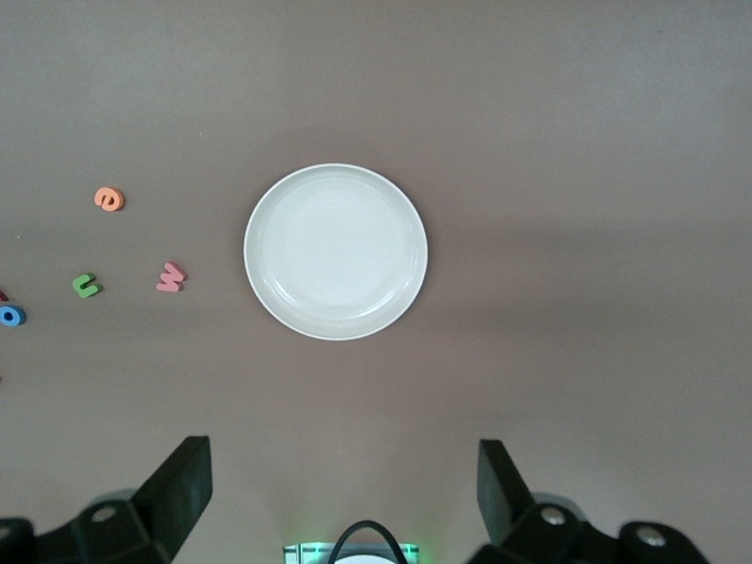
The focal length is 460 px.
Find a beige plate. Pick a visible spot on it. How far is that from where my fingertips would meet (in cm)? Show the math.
Where the fingertips would meet: pixel (349, 449), depth: about 16.4 cm
Beige plate: pixel (336, 252), depth: about 51.4 cm
Ahead = object depth - fingertip depth = 51.4 - 16.4 = 35.0 cm
Right of the fingertips: about -3.7 cm
Down from the fingertips: about -9.6 cm
Straight-line distance = sqrt(ahead^2 + right^2 + down^2) = sqrt(35.0^2 + (-3.7)^2 + (-9.6)^2) = 36.5 cm
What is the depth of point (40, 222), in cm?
49.8
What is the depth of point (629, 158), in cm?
49.3
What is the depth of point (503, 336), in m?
0.557
